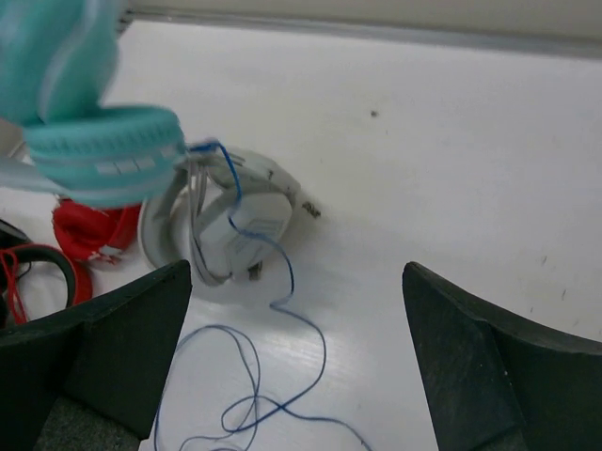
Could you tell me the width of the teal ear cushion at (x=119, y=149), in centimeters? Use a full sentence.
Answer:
To grasp the teal ear cushion at (x=119, y=149), the gripper must open about 5.5 cm.
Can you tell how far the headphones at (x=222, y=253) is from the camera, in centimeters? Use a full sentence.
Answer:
The camera is separated from the headphones at (x=222, y=253) by 37.2 cm.
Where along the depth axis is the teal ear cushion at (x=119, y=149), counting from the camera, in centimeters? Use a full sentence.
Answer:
From where the picture was taken, the teal ear cushion at (x=119, y=149) is about 20.3 cm away.
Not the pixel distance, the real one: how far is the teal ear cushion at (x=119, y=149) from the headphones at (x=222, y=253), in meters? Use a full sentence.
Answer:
The teal ear cushion at (x=119, y=149) and the headphones at (x=222, y=253) sit about 0.184 m from each other.
